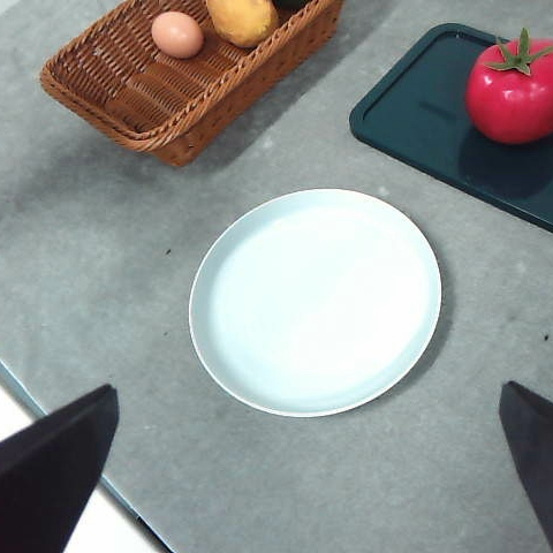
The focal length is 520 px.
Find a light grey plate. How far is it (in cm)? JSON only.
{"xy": [317, 300], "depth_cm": 39.0}
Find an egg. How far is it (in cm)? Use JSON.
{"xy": [179, 32], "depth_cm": 51.8}
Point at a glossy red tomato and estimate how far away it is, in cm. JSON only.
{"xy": [521, 91], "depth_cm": 37.5}
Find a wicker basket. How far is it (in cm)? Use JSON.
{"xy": [190, 81], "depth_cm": 53.4}
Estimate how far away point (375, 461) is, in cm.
33.0
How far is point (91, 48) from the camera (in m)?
0.526
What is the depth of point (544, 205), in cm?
39.3
